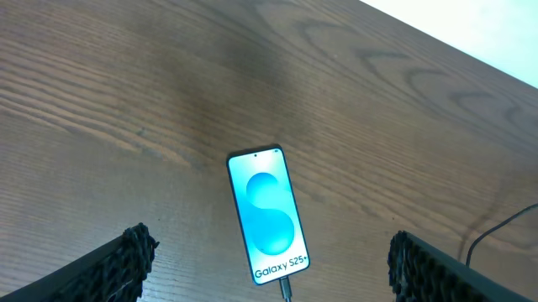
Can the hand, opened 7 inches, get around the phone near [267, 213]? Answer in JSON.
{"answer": true}

